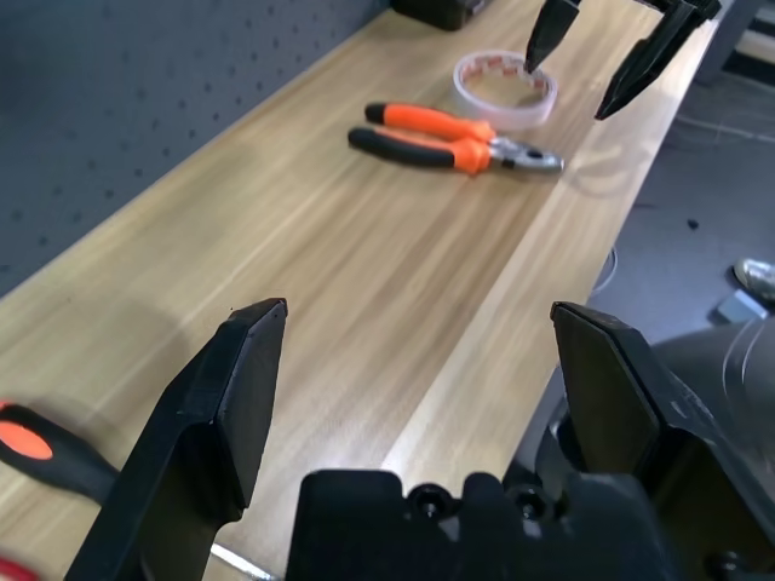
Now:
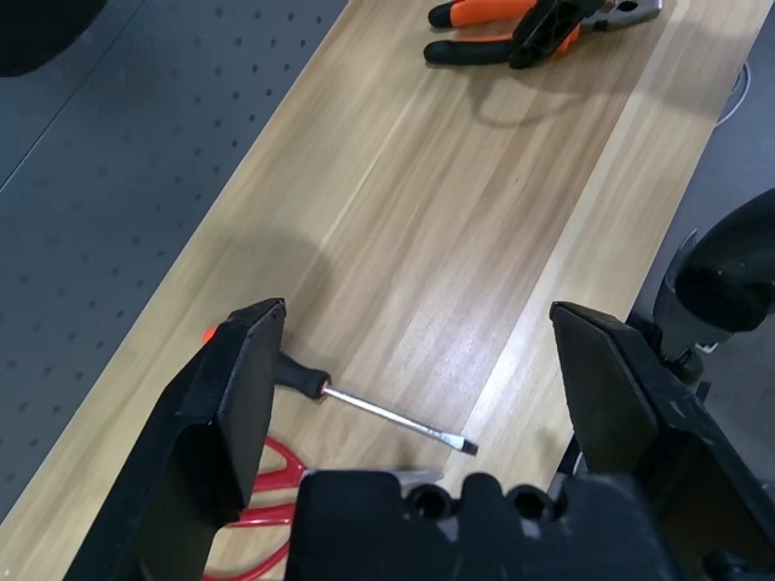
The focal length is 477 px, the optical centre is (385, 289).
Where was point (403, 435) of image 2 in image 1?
[231, 579]
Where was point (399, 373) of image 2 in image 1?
hidden
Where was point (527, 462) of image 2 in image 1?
out of view
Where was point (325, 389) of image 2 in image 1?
hidden
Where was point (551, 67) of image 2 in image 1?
[459, 189]
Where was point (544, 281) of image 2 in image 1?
[432, 397]
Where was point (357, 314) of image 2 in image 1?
hidden
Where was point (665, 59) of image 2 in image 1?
[560, 203]
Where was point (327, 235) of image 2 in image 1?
[192, 313]
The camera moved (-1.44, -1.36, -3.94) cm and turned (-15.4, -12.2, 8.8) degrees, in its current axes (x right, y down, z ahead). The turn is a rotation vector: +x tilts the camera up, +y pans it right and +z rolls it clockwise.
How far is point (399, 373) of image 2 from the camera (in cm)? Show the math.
In image 1: hidden, so can't triangulate
Depth ≈ 28.7 cm
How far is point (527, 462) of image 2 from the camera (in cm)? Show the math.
In image 1: out of view, so can't triangulate
Depth ≈ 25.3 cm
